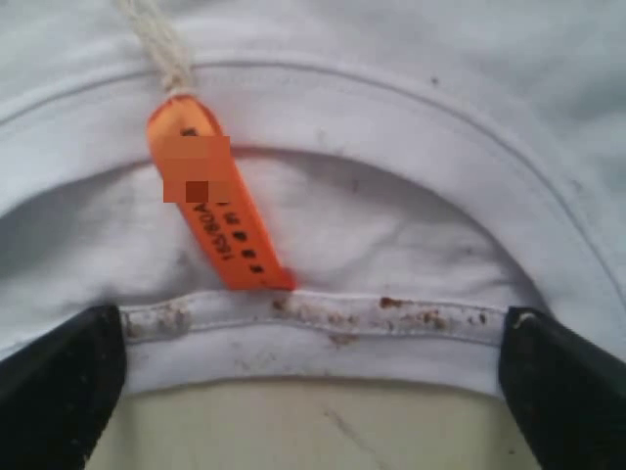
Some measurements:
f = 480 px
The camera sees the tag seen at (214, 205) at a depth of 92 mm.
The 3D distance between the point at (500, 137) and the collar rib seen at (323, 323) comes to 57 mm.
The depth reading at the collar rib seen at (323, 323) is 111 mm.
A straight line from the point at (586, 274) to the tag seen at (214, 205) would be 87 mm long.
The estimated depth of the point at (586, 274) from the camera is 113 mm.
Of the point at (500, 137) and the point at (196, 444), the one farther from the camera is the point at (196, 444).
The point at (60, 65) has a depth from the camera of 101 mm.
